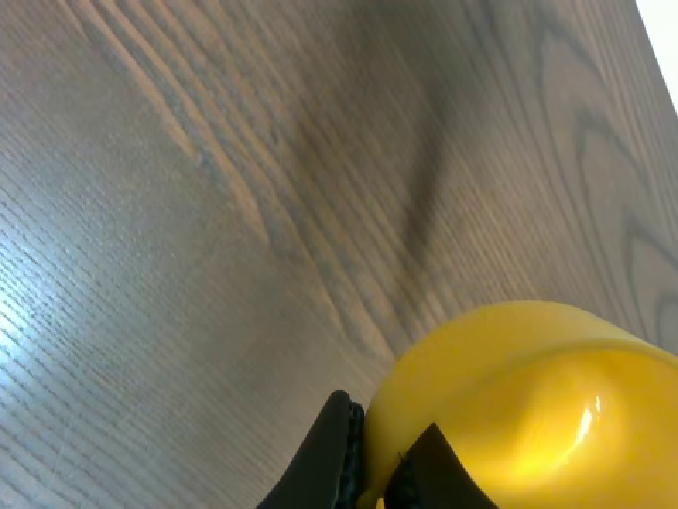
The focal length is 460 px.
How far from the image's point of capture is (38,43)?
221 mm

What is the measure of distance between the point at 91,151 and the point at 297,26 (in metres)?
0.128

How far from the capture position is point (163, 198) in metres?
0.250

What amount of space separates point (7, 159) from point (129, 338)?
4.07 inches

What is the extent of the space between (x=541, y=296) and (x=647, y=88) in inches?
7.88

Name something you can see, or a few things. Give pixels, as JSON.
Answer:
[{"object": "scoop", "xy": [555, 410]}]

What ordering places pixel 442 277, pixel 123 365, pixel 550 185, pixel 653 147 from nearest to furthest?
pixel 123 365 < pixel 442 277 < pixel 550 185 < pixel 653 147

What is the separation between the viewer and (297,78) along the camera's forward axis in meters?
0.264

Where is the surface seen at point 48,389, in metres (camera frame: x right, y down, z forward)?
(-0.148, 0.069, 0.245)

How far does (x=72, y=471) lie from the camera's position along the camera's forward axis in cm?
25.5

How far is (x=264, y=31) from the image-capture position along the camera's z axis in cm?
25.5

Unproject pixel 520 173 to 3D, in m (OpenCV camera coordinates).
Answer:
(0.135, -0.060, 0.331)

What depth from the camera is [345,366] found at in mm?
304

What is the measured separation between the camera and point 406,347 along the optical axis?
0.318m

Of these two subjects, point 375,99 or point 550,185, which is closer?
point 375,99

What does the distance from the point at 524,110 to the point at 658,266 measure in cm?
21.8

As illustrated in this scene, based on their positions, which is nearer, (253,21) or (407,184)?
(253,21)

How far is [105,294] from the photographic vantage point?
9.74 inches
